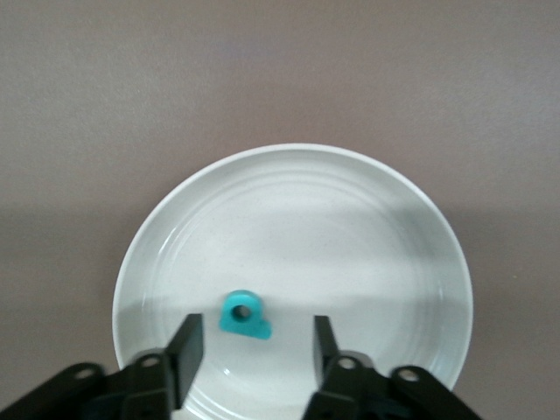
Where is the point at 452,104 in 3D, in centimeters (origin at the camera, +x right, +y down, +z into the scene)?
(9.9, -6.2, 19.5)

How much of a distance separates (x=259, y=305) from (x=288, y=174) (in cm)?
7.8

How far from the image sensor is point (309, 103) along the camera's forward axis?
192 mm

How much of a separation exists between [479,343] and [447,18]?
198 millimetres

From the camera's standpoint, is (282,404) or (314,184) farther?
(282,404)

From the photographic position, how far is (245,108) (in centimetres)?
19.1

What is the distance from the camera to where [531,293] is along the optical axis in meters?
0.212

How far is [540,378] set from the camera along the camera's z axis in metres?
0.220

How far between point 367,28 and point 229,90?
0.084m

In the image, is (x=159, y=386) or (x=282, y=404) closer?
(x=159, y=386)

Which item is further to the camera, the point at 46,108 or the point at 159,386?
the point at 46,108

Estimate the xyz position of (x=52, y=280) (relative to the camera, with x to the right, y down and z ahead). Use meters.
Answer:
(-0.137, 0.041, 0.201)

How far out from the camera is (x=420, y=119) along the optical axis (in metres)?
0.196

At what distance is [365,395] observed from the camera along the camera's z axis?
0.104 meters

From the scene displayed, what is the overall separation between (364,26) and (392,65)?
0.086ft

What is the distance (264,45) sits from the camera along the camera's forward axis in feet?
0.613

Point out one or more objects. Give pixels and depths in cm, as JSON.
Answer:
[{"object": "beige plate", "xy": [351, 227], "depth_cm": 19.6}]

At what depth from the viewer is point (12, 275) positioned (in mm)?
199
